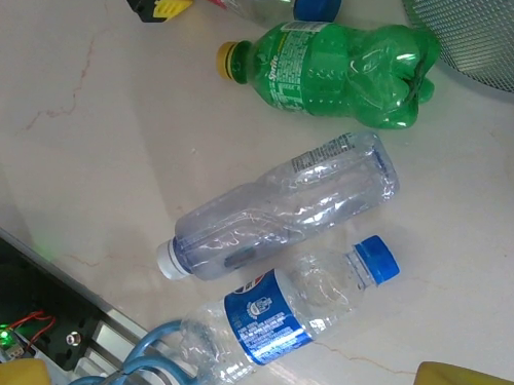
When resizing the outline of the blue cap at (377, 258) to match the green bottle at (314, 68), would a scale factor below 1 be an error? yes
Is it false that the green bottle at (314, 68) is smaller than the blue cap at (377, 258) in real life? yes
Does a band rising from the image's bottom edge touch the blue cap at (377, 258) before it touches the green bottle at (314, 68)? yes
